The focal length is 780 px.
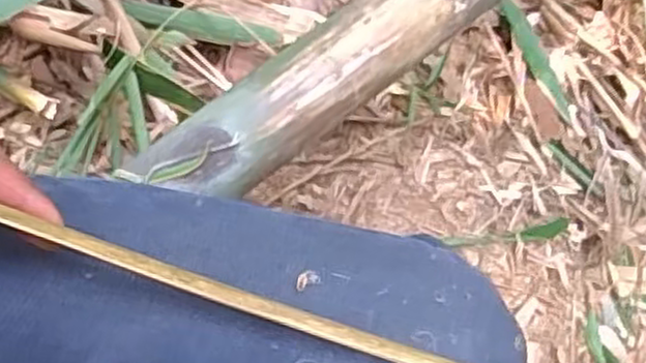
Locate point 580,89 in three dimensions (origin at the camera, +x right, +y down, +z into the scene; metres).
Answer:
(0.470, -0.167, 1.459)

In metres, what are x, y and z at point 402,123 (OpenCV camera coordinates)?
(0.111, -0.081, 1.114)

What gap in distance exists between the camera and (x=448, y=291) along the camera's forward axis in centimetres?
34.4

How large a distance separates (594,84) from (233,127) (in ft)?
3.60

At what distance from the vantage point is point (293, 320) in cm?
29.4

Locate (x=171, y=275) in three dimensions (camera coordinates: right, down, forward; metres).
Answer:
(-0.056, 0.035, 0.286)

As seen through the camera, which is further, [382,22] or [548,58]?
[548,58]

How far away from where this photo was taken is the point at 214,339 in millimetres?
322

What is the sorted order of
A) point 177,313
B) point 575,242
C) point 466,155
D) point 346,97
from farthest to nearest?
point 575,242 > point 466,155 > point 346,97 > point 177,313

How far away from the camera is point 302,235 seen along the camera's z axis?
358mm

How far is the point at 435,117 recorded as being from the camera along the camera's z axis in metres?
1.17

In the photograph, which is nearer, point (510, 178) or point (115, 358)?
point (115, 358)

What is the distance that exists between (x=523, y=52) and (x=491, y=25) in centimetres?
8.9

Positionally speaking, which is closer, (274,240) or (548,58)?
(274,240)

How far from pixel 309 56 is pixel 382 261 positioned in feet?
0.95

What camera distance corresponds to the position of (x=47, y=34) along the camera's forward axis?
64.7 centimetres

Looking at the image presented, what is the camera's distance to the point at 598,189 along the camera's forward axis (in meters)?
1.45

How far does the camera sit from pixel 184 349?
32.3 centimetres

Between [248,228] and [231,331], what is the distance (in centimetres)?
5.5

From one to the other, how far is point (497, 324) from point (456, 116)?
34.35 inches

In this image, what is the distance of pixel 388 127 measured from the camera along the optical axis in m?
1.09

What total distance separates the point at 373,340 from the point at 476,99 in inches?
39.53

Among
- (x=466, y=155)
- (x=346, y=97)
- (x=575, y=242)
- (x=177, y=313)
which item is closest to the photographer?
(x=177, y=313)
